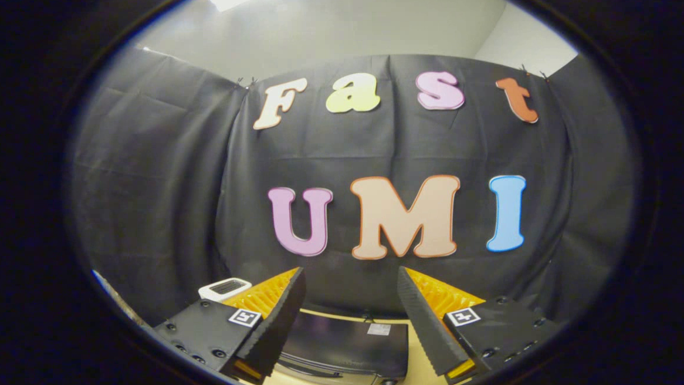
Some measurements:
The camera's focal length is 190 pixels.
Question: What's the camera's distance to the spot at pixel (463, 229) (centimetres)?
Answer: Somewhere near 53.5 centimetres.

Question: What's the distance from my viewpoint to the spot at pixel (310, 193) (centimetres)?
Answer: Close to 71.7 centimetres.

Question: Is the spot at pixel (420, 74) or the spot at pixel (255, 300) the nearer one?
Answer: The spot at pixel (255, 300) is closest.

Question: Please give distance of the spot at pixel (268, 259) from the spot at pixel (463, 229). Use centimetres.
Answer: Approximately 79.7 centimetres.

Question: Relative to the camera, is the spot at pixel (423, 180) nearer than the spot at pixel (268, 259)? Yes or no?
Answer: Yes.

